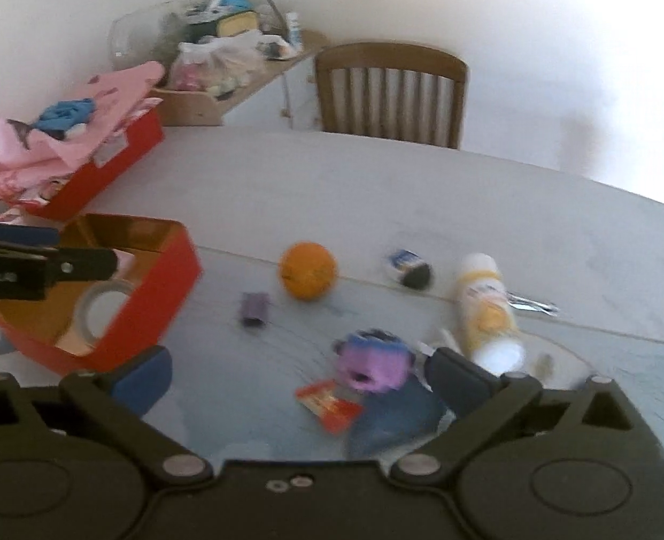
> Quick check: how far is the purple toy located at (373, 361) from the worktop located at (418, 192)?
288 millimetres
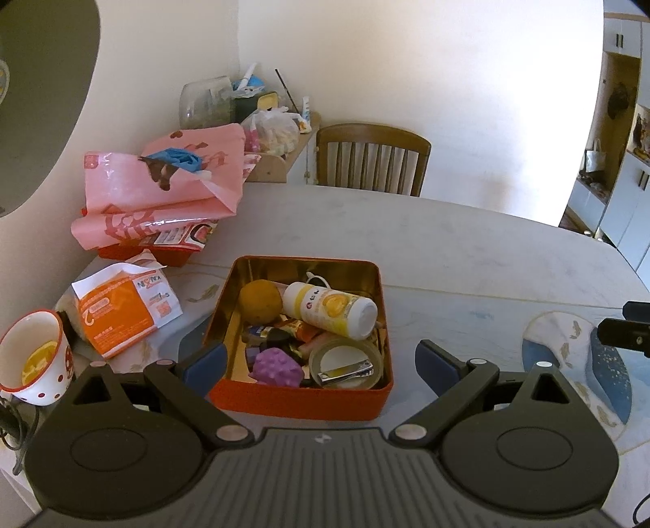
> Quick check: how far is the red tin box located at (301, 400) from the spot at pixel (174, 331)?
205 millimetres
